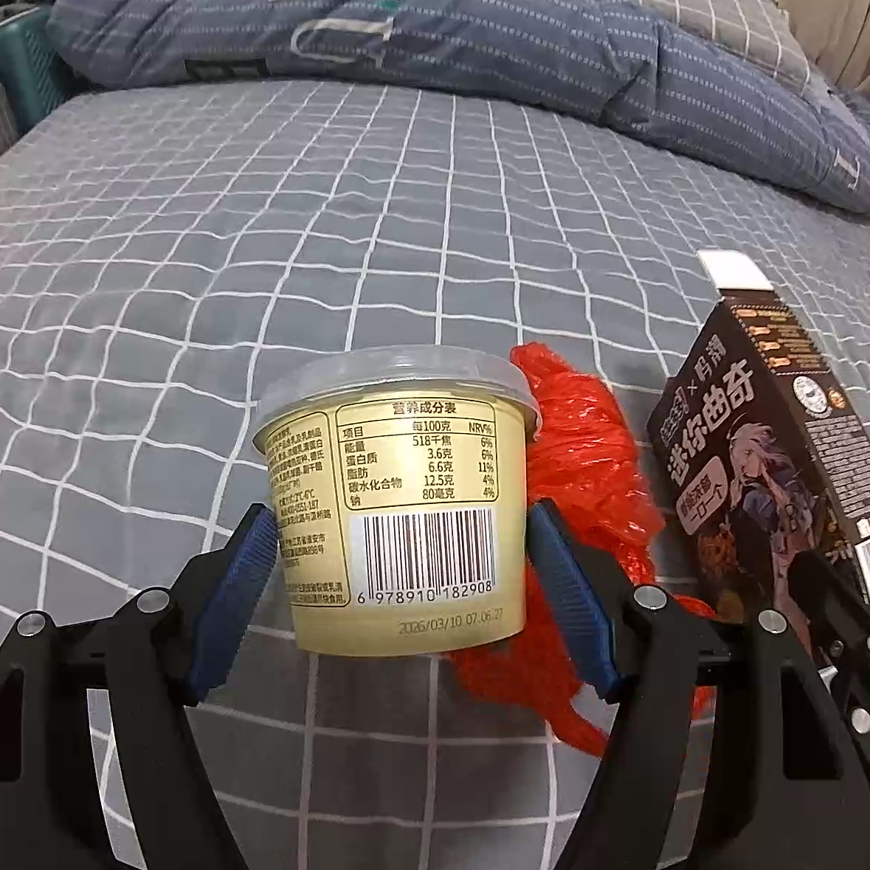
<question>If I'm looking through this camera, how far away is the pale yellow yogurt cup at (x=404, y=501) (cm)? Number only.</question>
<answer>9.5</answer>
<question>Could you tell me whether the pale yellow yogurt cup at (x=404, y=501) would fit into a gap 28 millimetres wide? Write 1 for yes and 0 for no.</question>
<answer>0</answer>
